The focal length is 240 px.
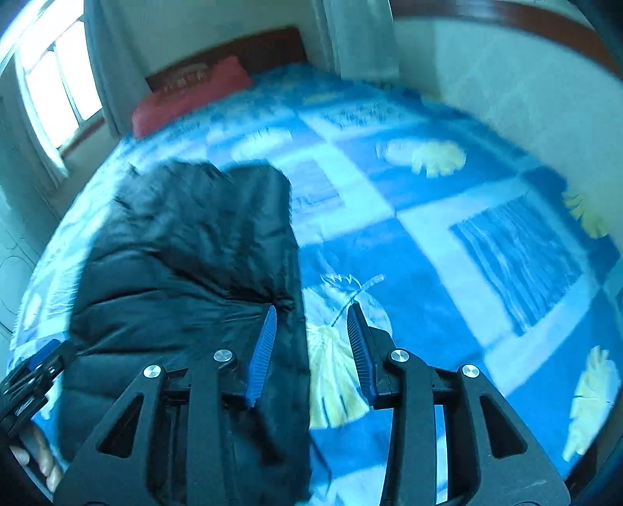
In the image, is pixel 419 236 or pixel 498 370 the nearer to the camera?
pixel 498 370

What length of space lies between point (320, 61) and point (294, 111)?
3.078ft

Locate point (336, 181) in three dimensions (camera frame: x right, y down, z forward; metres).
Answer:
(0.034, -0.097, 0.322)

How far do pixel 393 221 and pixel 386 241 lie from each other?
0.031 metres

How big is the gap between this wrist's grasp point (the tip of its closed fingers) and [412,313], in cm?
10.4

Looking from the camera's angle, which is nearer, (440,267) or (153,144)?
(440,267)

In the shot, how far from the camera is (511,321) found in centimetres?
15.5

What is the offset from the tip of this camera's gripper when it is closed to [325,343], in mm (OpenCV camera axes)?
(10, 40, 58)

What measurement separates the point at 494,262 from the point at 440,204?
0.099m

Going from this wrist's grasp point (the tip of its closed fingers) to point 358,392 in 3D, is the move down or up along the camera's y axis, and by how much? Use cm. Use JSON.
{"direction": "down", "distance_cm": 7.1}

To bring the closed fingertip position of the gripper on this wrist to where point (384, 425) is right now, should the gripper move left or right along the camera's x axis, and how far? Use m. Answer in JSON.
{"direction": "right", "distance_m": 0.051}

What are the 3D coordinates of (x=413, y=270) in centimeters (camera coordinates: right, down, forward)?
(9.6, 1.9, 21.3)

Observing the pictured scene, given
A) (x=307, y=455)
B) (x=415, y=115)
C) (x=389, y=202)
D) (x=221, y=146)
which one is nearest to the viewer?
(x=307, y=455)

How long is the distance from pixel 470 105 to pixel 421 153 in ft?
0.963

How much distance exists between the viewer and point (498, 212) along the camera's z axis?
231 mm

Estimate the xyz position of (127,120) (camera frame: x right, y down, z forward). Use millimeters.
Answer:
(-1424, -1004, 1211)

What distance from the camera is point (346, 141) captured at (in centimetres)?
39.9

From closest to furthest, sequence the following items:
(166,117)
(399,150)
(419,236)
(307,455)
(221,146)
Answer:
(307,455) < (419,236) < (399,150) < (221,146) < (166,117)

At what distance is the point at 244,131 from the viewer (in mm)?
554

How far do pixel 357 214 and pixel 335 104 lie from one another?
47.4cm

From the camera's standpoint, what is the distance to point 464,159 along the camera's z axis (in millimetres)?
308

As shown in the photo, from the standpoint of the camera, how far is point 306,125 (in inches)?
19.42

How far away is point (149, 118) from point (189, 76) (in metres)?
0.361

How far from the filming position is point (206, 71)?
1110mm

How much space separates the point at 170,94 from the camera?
104.2cm

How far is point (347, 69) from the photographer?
0.571m

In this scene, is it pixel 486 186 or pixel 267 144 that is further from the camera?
pixel 267 144
